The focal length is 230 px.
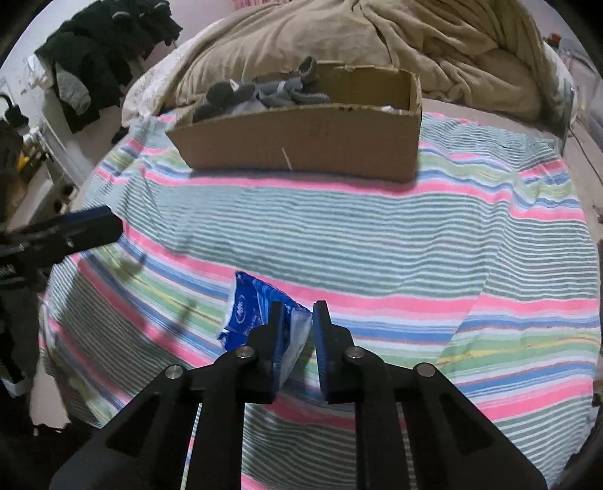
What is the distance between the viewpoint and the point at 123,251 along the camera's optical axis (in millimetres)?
213

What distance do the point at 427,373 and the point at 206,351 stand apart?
164 mm

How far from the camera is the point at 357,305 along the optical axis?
14.4cm

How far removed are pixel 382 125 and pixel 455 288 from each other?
12.0 centimetres

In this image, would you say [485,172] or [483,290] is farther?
[485,172]

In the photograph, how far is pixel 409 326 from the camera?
0.399 feet

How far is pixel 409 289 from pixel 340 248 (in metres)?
0.056

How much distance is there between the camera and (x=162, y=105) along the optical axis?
528mm

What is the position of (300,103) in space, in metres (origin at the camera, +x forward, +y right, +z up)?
(0.206, 0.003, 0.147)

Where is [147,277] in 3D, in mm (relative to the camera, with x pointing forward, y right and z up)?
(209, -160, -33)

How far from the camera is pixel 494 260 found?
0.389ft

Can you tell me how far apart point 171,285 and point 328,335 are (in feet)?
0.569

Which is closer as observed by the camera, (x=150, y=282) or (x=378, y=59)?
(x=150, y=282)

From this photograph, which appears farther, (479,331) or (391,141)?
(391,141)

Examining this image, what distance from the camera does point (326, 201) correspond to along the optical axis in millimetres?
185

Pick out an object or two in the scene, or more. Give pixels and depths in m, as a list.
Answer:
- box (302, 147): 0.182 m
- blue tissue packet (251, 311): 0.132 m
- striped blanket (377, 241): 0.158 m

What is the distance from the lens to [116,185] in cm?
32.3

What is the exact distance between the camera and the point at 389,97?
20.8 centimetres
